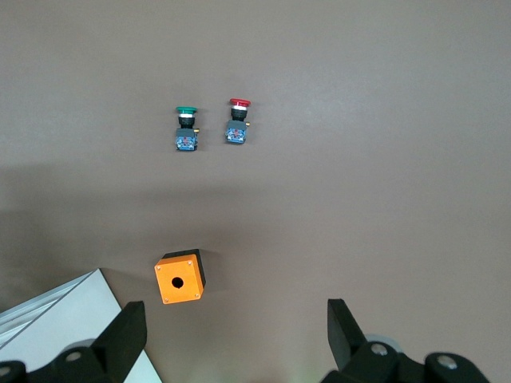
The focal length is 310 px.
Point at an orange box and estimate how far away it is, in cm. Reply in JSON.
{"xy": [180, 271], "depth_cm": 57.0}
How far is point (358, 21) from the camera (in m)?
0.545
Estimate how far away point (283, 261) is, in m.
0.627
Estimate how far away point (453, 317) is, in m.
0.643
